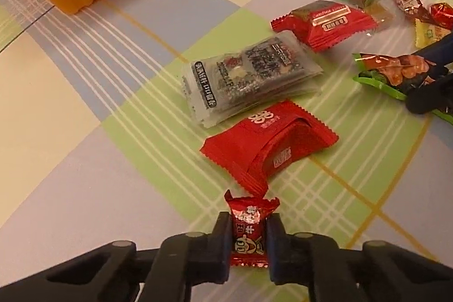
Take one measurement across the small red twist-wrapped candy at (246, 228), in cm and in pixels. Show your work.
Physical span ≈ 3.4 cm
Endpoints: (241, 266), (252, 196)
Span in the image = sqrt((252 - 241)^2 + (266 - 196)^2) = 71 px
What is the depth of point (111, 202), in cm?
18.9
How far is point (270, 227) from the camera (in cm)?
12.6
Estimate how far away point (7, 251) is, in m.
0.17
